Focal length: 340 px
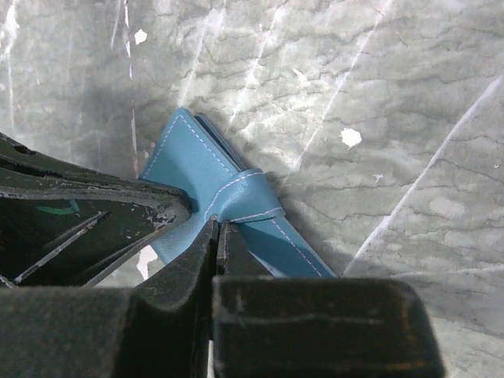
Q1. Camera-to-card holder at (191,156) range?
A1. About 15.6 cm.

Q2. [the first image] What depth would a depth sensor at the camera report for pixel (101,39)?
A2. About 17.8 cm.

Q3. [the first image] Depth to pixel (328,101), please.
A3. About 12.7 cm.

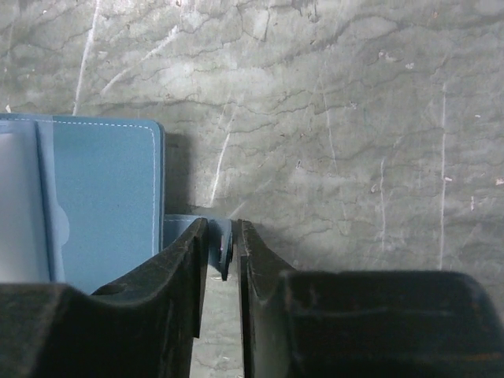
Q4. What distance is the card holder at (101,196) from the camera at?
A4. About 15.0 cm.

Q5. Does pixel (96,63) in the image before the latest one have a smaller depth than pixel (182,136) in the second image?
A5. No.

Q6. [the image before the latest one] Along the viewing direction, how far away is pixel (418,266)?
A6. About 12.9 cm.

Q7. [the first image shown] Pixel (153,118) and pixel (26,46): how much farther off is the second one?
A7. About 4.0 cm.

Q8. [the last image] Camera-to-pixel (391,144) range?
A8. About 13.9 cm.

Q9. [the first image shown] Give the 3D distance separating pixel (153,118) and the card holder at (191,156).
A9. About 3.8 cm.

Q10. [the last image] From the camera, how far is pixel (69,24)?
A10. About 15.1 cm.

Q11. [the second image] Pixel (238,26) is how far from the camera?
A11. About 13.9 cm.

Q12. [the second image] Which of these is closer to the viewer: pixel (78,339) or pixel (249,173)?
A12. Pixel (78,339).

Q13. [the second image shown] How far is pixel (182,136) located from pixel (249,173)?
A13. About 3.5 cm.

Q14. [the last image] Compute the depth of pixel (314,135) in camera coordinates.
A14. About 14.3 cm.

